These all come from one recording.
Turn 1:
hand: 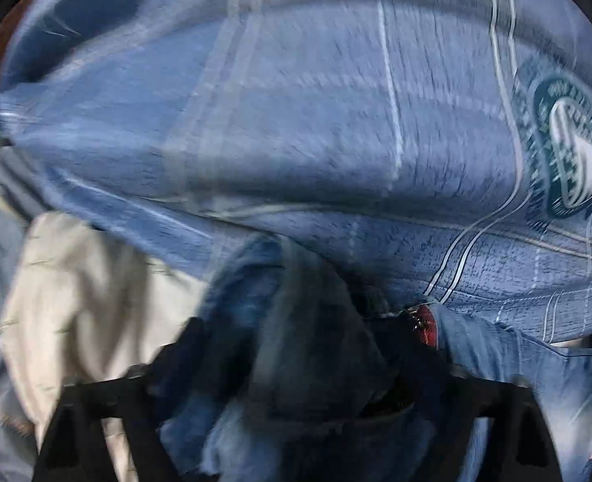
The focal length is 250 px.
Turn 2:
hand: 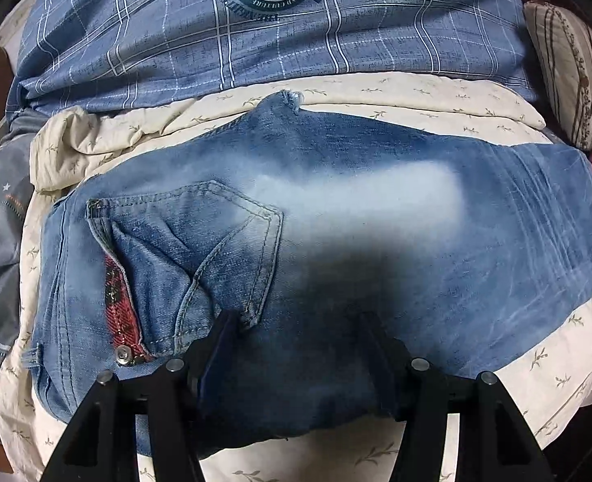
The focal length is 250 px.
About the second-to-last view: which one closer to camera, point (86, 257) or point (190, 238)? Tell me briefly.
Point (86, 257) is closer to the camera.

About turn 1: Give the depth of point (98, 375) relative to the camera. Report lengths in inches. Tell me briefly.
That's 4.1 inches.

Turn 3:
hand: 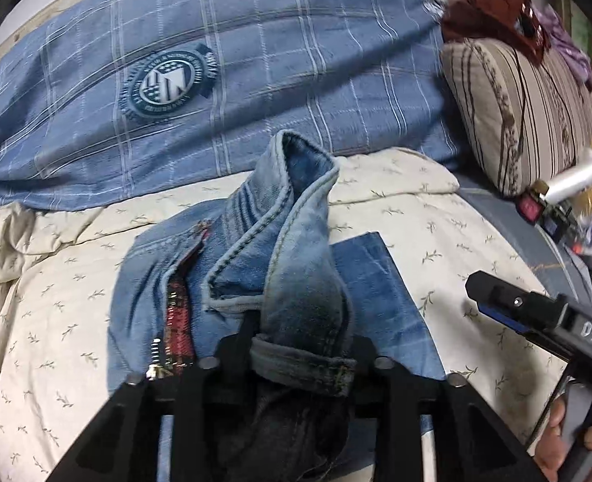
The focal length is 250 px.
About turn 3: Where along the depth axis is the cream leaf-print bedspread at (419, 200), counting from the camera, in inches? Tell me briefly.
About 11.2 inches from the camera.

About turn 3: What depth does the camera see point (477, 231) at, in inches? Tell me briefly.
Roughly 10.1 inches from the viewpoint.

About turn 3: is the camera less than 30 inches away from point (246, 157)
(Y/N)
Y

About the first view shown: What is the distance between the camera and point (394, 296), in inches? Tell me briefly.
6.1 inches or so.

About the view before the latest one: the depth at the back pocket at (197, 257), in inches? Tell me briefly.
Depth: 5.1 inches.

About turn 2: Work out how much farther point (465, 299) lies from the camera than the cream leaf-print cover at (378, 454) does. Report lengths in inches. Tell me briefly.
Roughly 1.1 inches farther from the camera.

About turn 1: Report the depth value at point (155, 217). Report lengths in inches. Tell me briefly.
I'd estimate 5.8 inches.

